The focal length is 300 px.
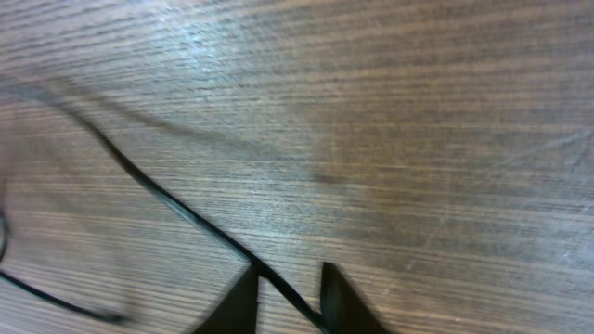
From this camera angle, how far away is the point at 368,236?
0.375ft

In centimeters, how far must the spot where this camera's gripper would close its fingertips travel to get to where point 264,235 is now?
3.8

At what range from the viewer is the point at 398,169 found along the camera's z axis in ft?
0.327

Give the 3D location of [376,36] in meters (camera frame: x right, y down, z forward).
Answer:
(0.024, -0.037, 0.086)

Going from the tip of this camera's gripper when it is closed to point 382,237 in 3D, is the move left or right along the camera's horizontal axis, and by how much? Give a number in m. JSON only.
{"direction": "right", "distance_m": 0.034}

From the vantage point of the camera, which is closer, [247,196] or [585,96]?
[585,96]

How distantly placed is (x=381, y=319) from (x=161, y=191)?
0.115 m

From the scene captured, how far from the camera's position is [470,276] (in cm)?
10.8

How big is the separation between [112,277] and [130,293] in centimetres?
1.5

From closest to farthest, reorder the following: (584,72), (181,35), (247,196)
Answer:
(584,72)
(181,35)
(247,196)

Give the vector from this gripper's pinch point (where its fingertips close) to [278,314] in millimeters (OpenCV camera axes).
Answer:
(-7, 40, 56)

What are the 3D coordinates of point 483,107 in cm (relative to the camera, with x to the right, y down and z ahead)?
(5.3, -1.7, 8.4)

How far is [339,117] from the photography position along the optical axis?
9.9cm

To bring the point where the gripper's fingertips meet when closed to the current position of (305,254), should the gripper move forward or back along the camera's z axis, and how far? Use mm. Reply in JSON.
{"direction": "forward", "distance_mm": 34}

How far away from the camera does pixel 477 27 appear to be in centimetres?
7.7

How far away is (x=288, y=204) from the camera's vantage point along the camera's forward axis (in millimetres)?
120

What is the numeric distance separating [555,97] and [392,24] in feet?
0.154

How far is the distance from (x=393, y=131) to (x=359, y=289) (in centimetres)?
7.1

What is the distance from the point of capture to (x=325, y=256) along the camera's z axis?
0.125 metres

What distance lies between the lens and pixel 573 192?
86 mm

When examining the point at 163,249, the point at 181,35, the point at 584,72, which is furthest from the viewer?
the point at 163,249

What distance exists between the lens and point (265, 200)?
0.123 m

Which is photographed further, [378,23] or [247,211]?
[247,211]

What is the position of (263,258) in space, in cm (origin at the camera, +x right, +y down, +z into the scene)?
(-1.4, 4.2, 13.7)

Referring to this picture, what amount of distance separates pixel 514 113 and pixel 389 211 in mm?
48

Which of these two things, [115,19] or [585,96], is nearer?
[585,96]
